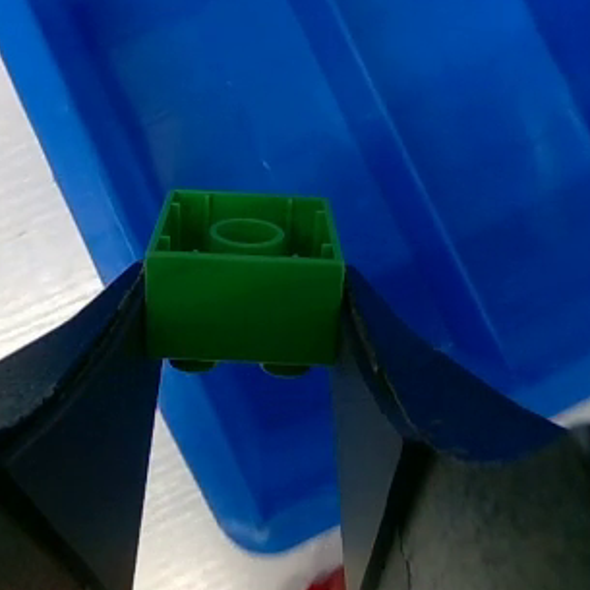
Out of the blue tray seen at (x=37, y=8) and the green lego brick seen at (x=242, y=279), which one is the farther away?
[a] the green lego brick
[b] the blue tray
b
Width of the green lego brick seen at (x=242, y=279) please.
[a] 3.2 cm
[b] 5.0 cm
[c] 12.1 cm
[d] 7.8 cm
a
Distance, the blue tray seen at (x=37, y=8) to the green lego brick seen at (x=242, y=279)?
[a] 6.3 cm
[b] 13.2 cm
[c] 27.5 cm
b
